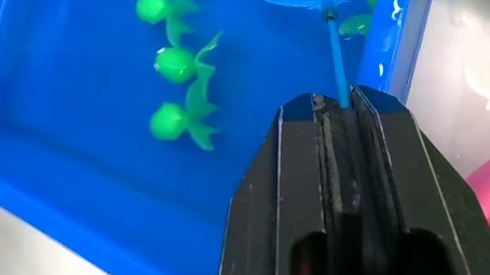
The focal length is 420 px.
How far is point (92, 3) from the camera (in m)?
0.270
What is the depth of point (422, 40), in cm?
19.6
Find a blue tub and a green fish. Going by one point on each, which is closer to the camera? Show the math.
Blue tub: pixel (60, 87), depth: about 27.1 cm
Green fish: pixel (157, 7), depth: about 21.5 cm
Compare the depths: 21.5 < 27.1
Answer: green fish
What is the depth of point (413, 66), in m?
0.191
